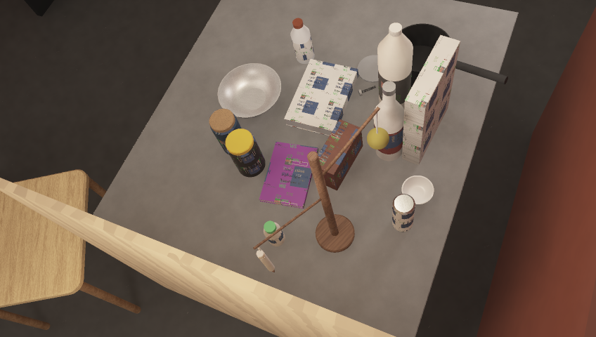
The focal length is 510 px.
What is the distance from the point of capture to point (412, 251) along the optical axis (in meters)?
1.286

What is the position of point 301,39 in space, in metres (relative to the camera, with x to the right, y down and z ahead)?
(0.011, -0.378, 1.497)

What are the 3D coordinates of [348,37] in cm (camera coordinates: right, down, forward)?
(16.1, -41.4, 161.5)

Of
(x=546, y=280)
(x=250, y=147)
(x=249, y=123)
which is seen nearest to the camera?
(x=546, y=280)

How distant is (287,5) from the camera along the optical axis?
1.714 m

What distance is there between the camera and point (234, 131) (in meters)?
1.352

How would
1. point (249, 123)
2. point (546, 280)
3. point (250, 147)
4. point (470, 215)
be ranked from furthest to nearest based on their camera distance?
point (470, 215) > point (249, 123) > point (250, 147) > point (546, 280)

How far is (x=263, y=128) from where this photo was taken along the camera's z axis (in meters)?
1.517

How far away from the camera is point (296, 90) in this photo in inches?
61.31

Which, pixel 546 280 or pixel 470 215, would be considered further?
pixel 470 215

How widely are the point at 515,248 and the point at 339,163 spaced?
2.042ft

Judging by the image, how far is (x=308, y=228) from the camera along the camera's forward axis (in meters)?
1.357

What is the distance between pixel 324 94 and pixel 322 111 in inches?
2.37

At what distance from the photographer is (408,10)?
5.330ft

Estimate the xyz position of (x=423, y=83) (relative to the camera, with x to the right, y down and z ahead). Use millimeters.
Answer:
(283, -191, 1154)

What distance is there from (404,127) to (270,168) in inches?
15.71

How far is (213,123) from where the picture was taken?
137.4 cm

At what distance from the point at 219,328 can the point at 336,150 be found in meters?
0.968

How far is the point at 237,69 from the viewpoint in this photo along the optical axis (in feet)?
5.148

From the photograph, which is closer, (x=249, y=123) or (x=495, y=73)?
(x=495, y=73)

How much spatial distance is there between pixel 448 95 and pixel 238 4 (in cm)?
81.0

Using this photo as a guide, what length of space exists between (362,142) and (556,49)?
132.6 centimetres

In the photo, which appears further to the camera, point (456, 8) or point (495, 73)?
point (456, 8)
